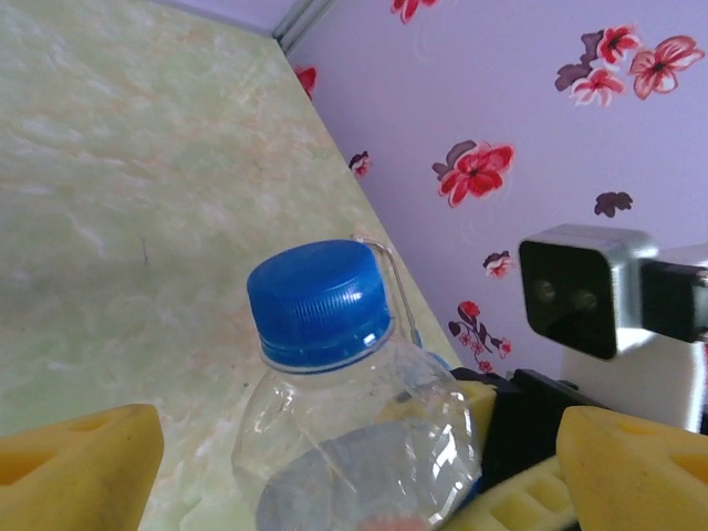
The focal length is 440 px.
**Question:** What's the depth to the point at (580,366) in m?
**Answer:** 0.181m

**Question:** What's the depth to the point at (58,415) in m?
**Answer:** 0.255m

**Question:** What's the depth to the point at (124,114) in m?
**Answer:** 0.394m

